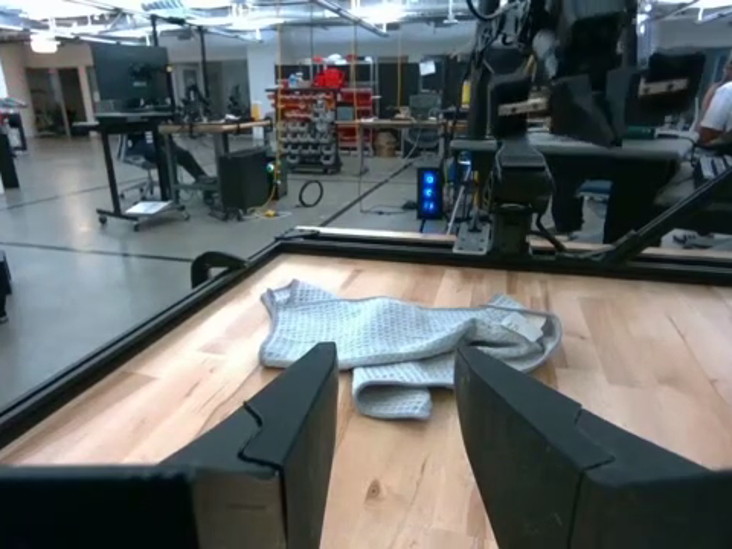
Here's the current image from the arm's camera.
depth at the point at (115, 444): 36.3 cm.
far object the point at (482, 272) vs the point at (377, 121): The point at (377, 121).
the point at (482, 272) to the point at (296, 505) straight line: 63.8 cm.
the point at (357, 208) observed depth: 362.7 cm.
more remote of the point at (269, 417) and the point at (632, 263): The point at (632, 263).
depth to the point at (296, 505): 6.6 cm.
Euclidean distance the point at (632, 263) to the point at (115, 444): 65.8 cm.
